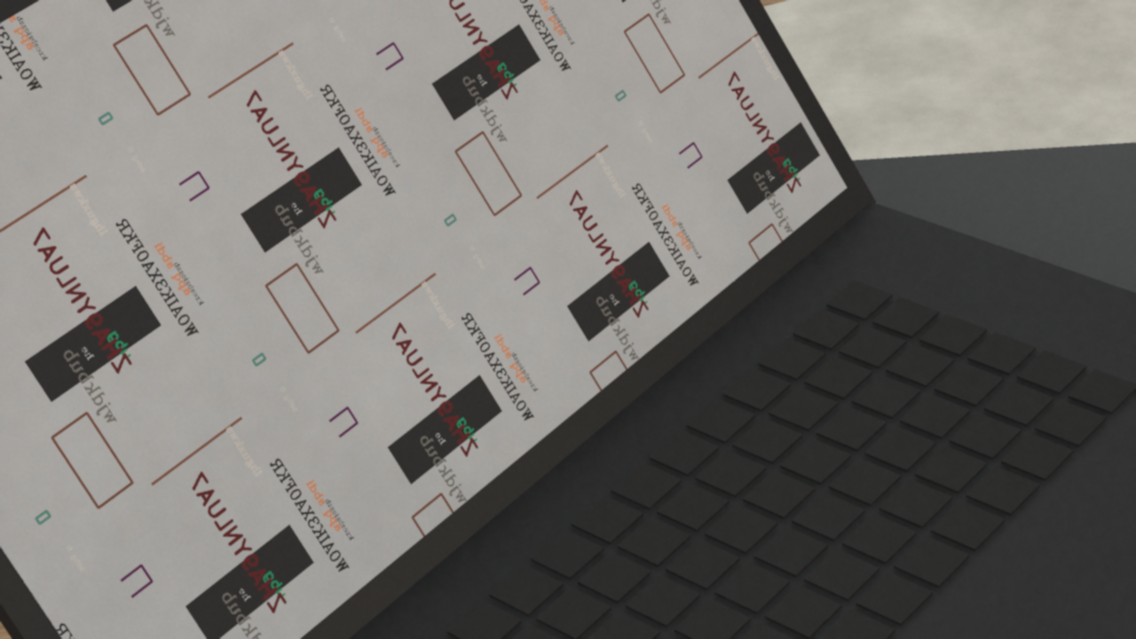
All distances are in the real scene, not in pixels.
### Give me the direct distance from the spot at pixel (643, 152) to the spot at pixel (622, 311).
5.7 cm.

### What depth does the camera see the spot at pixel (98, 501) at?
72.8 cm.

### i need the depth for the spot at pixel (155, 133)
75.8 cm.

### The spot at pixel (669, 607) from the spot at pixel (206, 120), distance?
20.1 cm.

